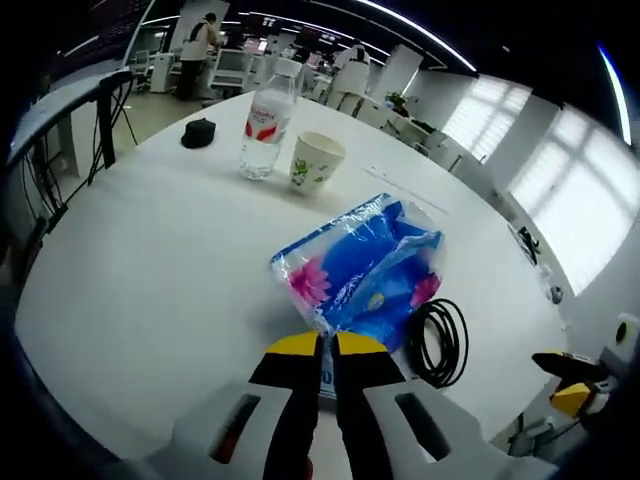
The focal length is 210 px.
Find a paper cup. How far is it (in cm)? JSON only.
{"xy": [318, 155], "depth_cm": 25.8}
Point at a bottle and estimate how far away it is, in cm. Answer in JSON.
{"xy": [276, 97], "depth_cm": 21.0}
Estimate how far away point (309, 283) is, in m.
0.131
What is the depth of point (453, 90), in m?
3.551
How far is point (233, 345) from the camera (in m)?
0.146
